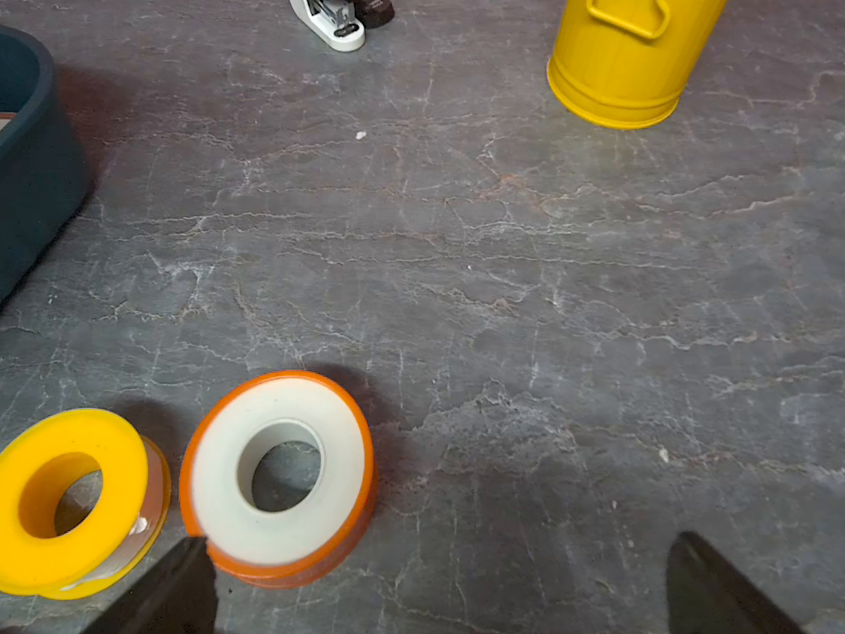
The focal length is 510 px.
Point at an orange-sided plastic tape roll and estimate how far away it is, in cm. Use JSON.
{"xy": [284, 548], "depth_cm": 17.5}
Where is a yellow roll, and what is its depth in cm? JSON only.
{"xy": [23, 558], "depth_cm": 16.9}
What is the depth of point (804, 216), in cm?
30.1
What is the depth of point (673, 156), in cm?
32.2
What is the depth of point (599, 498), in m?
0.212
